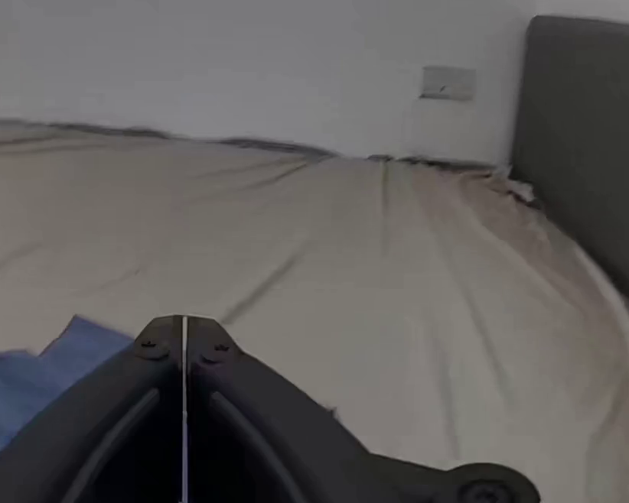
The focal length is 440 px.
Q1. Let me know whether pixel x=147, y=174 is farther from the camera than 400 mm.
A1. yes

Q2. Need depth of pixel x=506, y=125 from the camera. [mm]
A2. 1345 mm

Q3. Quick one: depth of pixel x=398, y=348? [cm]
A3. 63.7 cm

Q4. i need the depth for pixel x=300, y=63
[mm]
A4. 1217 mm

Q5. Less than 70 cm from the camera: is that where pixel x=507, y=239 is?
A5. no

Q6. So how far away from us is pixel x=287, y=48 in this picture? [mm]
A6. 1192 mm

